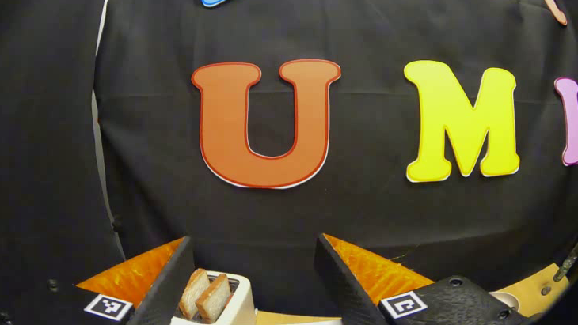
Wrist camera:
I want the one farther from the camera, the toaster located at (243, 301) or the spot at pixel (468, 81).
That's the spot at pixel (468, 81).
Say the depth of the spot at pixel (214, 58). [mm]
Approximately 512 mm.
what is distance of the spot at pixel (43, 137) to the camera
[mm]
That's 356 mm.
